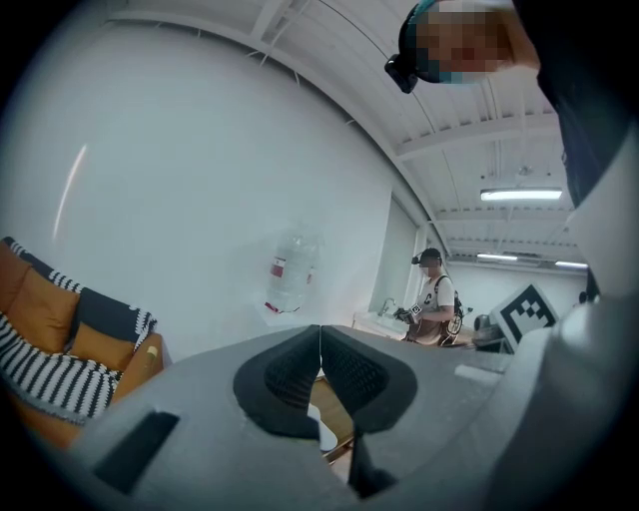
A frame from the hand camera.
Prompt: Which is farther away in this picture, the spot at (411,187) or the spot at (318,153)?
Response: spot at (411,187)

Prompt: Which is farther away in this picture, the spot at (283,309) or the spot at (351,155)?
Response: spot at (351,155)

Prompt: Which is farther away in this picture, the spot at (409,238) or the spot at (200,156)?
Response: spot at (409,238)

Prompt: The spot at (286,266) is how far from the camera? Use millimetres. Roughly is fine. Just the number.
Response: 794

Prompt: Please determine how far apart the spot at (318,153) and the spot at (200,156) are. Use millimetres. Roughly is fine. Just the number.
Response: 881

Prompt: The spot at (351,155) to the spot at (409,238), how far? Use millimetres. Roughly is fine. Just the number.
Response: 2164

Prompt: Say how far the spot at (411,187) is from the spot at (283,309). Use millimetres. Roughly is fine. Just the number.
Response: 2551

